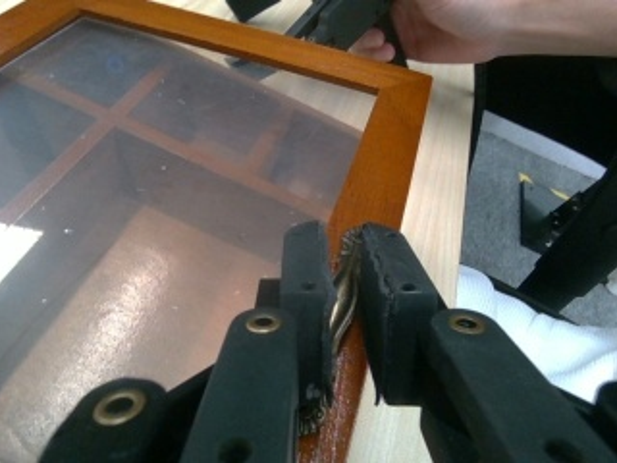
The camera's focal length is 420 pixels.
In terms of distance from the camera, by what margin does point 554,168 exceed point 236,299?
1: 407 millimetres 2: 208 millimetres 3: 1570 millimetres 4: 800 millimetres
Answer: 3
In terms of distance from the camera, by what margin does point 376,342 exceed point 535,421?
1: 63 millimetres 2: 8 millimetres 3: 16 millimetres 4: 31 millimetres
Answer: 4
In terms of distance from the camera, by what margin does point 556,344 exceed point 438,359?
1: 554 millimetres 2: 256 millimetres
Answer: 2
